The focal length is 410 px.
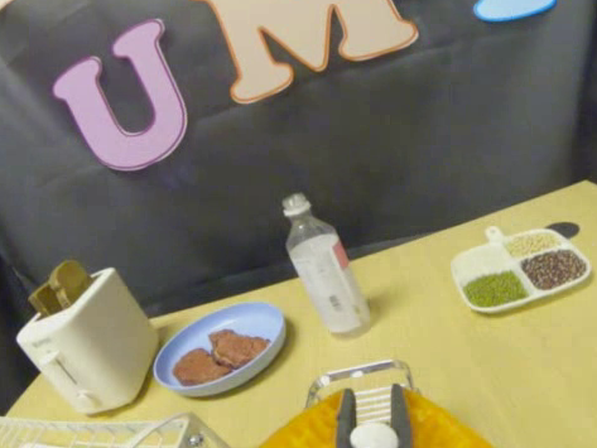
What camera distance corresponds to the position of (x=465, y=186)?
2.370 ft

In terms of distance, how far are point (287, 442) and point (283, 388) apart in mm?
364

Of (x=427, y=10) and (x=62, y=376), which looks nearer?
(x=62, y=376)

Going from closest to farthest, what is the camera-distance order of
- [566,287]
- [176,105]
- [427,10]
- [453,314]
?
[566,287] < [453,314] < [427,10] < [176,105]

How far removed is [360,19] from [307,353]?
63.8cm

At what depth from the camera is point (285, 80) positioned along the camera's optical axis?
715 mm

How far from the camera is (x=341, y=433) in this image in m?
0.105

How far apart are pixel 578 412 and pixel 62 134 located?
1.034 metres

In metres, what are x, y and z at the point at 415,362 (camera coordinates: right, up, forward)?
(0.116, -0.165, 0.391)

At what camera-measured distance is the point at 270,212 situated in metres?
0.802

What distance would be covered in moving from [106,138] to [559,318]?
0.873 m

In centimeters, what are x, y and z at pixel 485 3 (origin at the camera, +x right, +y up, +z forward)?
(32.1, 47.8, 60.6)

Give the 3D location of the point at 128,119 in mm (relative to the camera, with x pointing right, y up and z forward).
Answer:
(-359, 243, 781)

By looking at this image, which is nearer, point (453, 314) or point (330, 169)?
point (453, 314)

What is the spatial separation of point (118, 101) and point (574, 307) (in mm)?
880

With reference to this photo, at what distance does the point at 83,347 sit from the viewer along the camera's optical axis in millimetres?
487

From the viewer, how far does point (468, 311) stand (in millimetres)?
434

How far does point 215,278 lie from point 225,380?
44.6cm

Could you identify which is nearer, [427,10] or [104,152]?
[427,10]

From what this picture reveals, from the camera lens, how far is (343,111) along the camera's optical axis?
2.353 ft

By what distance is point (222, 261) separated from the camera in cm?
85.8

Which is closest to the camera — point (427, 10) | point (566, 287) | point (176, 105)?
point (566, 287)

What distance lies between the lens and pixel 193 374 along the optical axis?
49.9 centimetres
